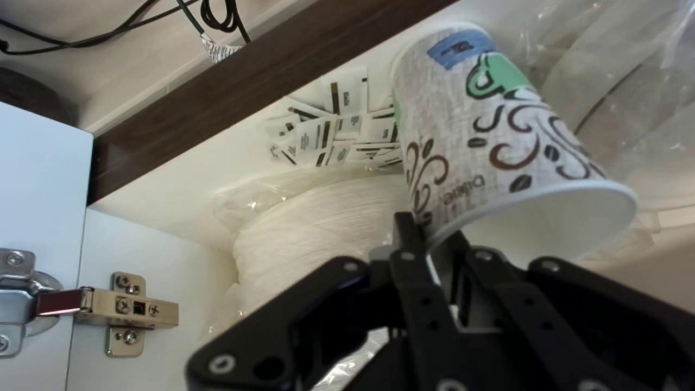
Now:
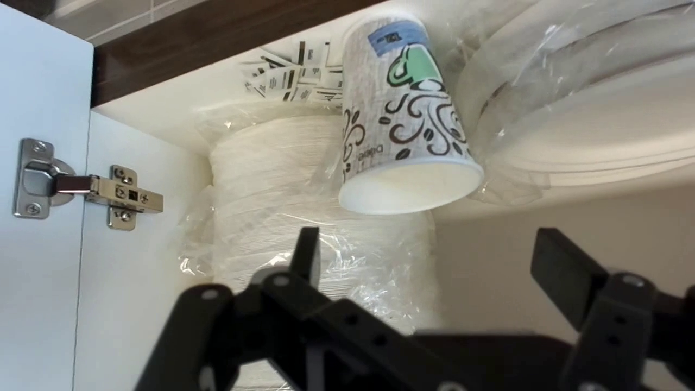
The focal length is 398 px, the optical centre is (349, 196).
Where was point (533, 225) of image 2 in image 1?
[647, 282]
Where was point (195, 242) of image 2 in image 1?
hidden
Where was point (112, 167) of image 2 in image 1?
[113, 275]
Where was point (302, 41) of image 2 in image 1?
[333, 83]
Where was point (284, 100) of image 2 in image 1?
[318, 165]
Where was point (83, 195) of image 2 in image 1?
[72, 316]
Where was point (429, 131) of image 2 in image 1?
[550, 149]
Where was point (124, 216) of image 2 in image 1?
[128, 337]
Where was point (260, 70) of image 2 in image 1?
[289, 126]
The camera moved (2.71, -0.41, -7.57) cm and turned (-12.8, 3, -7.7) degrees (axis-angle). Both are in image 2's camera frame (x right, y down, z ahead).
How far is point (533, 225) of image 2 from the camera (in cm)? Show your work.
Match in image 1: (647, 282)
Lens distortion: small
Corrected for the turn = (647, 282) rotated by (12.8, -3, 7.7) degrees = (600, 226)
Parallax in x = 600 − 533 = 67 px
Pixels from centre = 600 − 349 = 251 px
Depth = (focal length × move right − pixels from centre × move ahead) ÷ parallax = (398 × 2.71 − 251 × (-7.57)) ÷ 67 = (1078.58 − (-1900.07)) ÷ 67 = 2978.65 ÷ 67 = 44.5 cm
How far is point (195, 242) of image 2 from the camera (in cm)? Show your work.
Match in image 1: hidden, so can't triangulate
Estimated depth ≈ 38.7 cm
